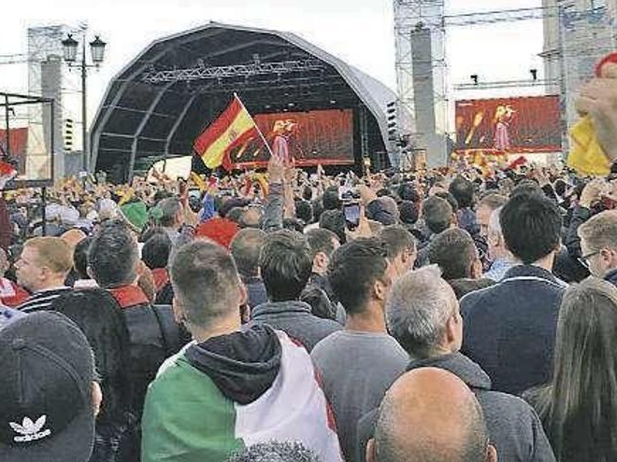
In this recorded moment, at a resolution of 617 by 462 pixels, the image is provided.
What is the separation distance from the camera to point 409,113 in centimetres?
3315

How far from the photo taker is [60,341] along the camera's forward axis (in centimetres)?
254

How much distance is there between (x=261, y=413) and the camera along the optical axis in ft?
9.32

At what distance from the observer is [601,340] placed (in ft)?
9.32

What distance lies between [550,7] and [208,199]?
27.9 m

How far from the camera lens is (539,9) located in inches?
1369

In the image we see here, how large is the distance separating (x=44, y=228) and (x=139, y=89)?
90.0 feet

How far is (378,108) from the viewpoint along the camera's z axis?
1248 inches

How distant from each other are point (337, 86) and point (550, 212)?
33.1 meters

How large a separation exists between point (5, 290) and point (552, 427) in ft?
10.6

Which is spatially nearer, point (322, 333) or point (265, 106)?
point (322, 333)

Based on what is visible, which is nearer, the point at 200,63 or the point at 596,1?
the point at 200,63

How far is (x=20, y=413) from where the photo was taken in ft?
7.82

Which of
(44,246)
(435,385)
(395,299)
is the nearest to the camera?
(435,385)

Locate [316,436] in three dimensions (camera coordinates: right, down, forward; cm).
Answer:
(3, 68, 295)

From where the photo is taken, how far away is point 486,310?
365 centimetres

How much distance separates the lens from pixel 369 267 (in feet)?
11.7

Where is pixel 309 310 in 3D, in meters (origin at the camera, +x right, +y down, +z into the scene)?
(0.01, 0.35, 3.89)

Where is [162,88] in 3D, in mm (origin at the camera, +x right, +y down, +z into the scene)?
(-5950, -5819, 36159)

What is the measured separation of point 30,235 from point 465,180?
4.34 m

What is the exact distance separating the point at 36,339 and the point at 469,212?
601cm

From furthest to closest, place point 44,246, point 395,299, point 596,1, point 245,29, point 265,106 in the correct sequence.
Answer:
point 596,1
point 265,106
point 245,29
point 44,246
point 395,299
